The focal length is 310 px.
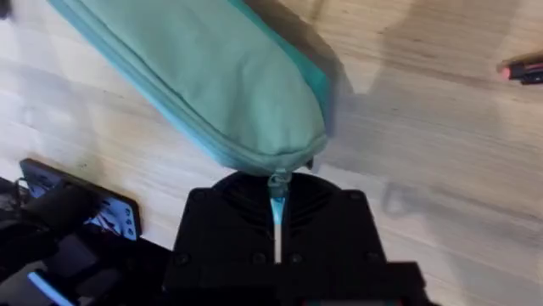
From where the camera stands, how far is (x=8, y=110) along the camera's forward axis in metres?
0.412

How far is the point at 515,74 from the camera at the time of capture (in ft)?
0.633

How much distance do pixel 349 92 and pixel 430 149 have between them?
78mm

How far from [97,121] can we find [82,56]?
3.03 inches

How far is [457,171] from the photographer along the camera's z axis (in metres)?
0.244

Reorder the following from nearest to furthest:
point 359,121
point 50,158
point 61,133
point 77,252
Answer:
1. point 359,121
2. point 61,133
3. point 50,158
4. point 77,252

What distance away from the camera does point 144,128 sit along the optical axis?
34.1 cm

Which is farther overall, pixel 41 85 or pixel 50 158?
pixel 50 158

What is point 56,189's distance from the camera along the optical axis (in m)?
0.415

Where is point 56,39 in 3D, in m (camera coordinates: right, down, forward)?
(-0.228, -0.114, 0.324)

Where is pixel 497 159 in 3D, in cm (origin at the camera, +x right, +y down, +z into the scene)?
(16.5, 0.8, 23.0)

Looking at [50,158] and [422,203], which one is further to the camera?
[50,158]

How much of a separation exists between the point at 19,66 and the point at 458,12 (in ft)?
1.468

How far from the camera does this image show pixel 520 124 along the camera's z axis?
0.213m

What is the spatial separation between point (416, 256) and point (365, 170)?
0.342ft

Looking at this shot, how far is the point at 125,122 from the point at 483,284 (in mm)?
396

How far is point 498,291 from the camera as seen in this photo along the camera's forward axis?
285mm

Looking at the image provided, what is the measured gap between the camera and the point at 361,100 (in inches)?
9.59

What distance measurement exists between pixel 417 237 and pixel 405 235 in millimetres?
11

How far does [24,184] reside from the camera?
0.485 metres

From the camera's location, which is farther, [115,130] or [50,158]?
[50,158]

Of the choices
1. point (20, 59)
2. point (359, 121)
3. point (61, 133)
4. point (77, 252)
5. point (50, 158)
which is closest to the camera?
point (359, 121)

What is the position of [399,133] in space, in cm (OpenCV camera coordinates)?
(9.8, -1.1, 24.6)
